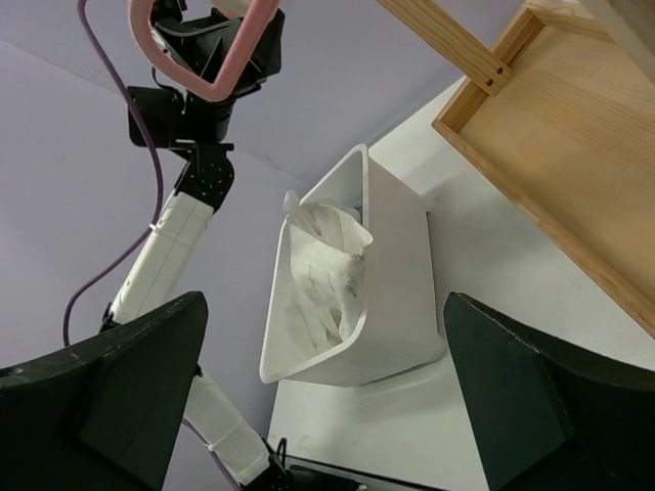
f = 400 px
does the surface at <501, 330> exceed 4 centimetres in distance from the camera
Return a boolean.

True

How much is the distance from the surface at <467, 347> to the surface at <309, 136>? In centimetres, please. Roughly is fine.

100 centimetres

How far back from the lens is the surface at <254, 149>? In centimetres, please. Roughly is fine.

115 centimetres

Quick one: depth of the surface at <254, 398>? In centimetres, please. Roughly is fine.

97 centimetres

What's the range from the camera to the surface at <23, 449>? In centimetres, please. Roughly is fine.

6 centimetres

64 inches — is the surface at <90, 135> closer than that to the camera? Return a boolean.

True

